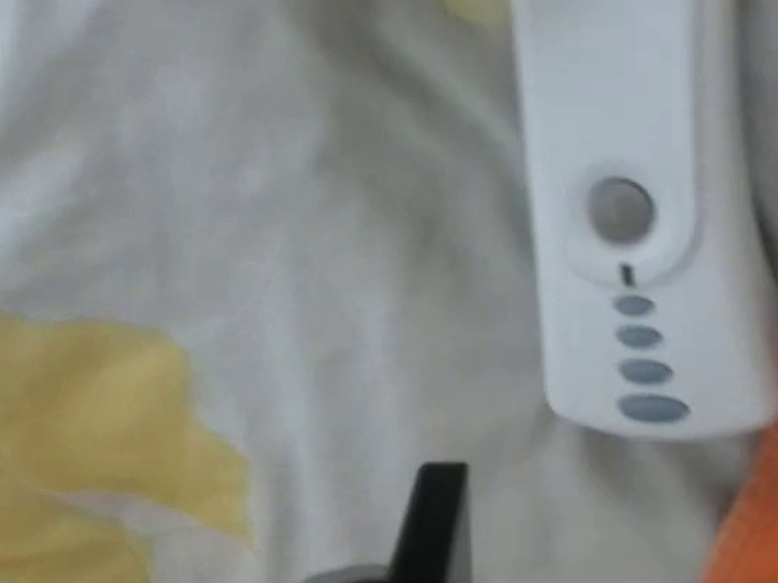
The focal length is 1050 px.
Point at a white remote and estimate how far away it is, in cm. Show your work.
Location: (664, 335)
Endpoints: (527, 162), (742, 143)
Span in the image = √((742 − 527)² + (162 − 143)²) = 216 px
Real span ≈ 4.8 cm
Distance from the camera = focal length × real span / span in the image = 1050 × 4.8 / 216 = 23.3 cm
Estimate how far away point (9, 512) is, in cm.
32.4
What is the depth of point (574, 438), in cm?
28.4
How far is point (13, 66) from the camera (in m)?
0.256
